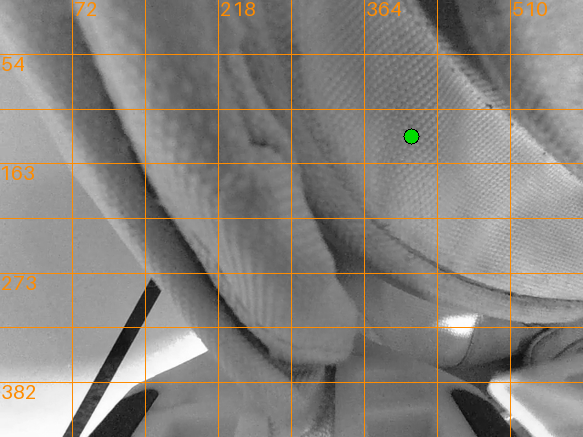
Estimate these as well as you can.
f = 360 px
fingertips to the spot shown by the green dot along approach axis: 0.006 meters
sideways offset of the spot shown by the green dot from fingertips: right: 0.024 meters
